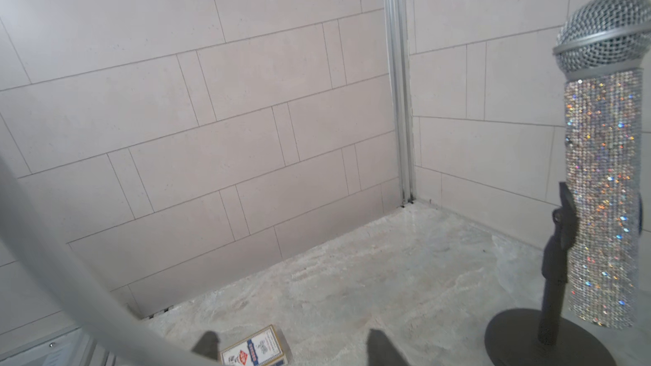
For the fingertips to be even with the card box seen at [254, 351], the arm must advance 204 mm.
In the plane at right angles to the fingers, the tool must move to align with the card box seen at [254, 351] by 59 mm left and 305 mm down.
The distance separating the glittery microphone seen at [602, 199] from the fingertips is 255 mm.
